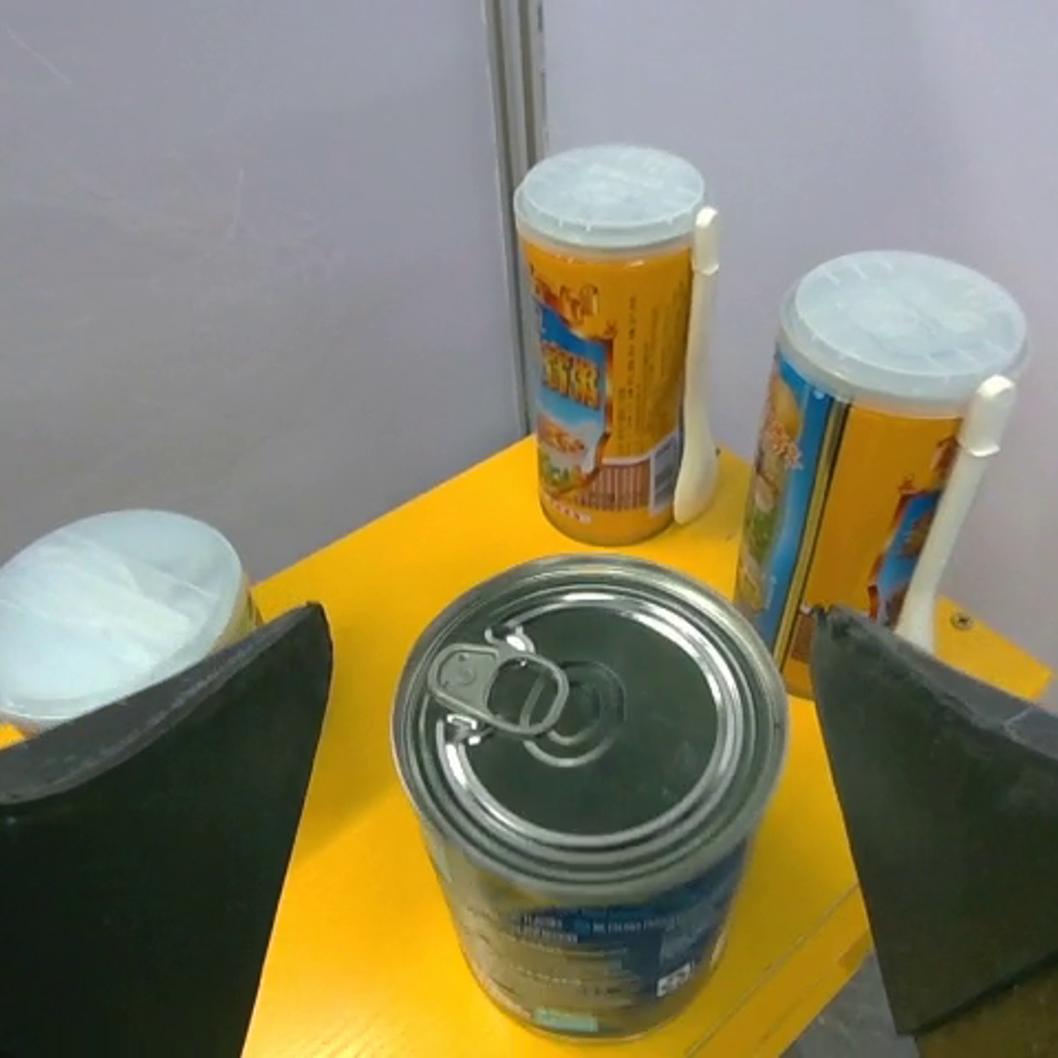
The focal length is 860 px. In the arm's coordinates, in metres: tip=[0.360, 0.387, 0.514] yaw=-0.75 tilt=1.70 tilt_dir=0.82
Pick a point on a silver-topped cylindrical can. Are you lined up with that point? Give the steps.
Silver-topped cylindrical can: pixel (589, 721)
Going straight down, the gripper lands at: (569, 765)
Gap right in the picture ≈ 0.005 m
Gap up in the picture ≈ 0.010 m
Picture right, in the arm's axes = (cos(yaw), sin(yaw)) = (cos(-0.75), sin(-0.75)) = (0.732, -0.682)
Picture up, in the arm's axes = (-sin(yaw), cos(yaw)) = (0.682, 0.732)
Move = gap right · picture right + gap up · picture up = 0.005 · (0.732, -0.682) + 0.010 · (0.682, 0.732) = (0.010, 0.004) m
Target = tip + move = (0.360, 0.387) + (0.010, 0.004) = (0.370, 0.391) m
Length of the move = √(0.010² + 0.004²) = 0.011 m
Lined up (within 0.02 m)? 0.011 < 0.02, so yes
